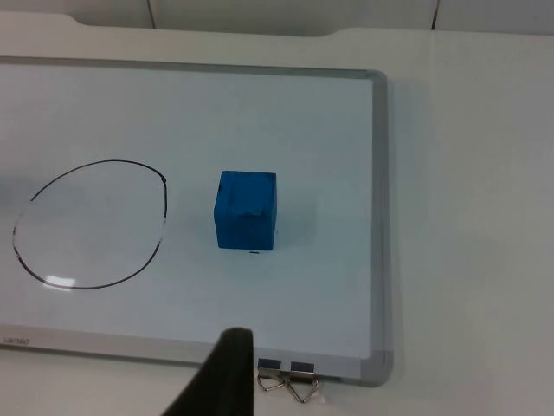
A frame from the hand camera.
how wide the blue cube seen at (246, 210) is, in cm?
5.4 cm

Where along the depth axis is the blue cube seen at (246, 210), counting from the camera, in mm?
442 mm

